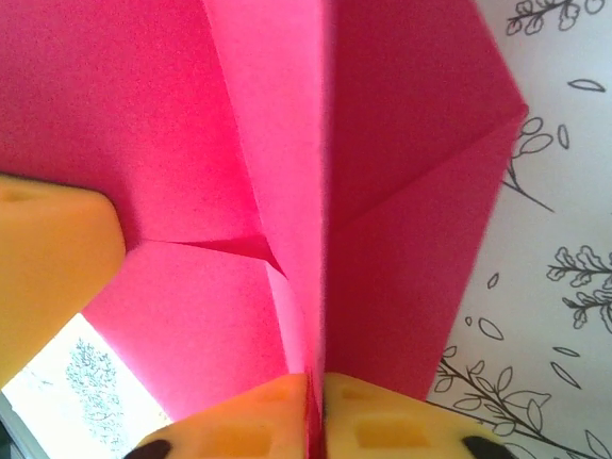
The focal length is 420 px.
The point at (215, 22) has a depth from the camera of 7.4 cm.
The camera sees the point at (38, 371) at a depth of 23.8 cm.
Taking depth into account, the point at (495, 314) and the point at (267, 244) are 4.8 cm apart.
